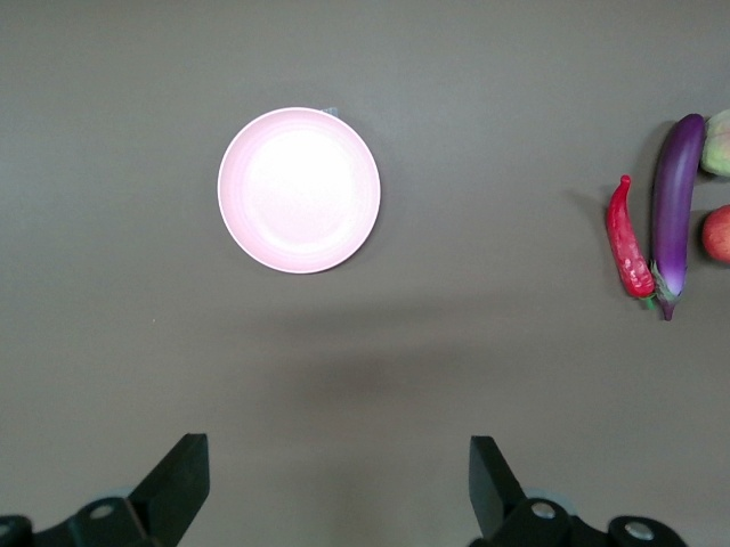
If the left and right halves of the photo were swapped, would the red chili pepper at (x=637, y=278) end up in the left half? Yes
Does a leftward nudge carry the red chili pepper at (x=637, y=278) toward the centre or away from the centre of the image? Toward the centre
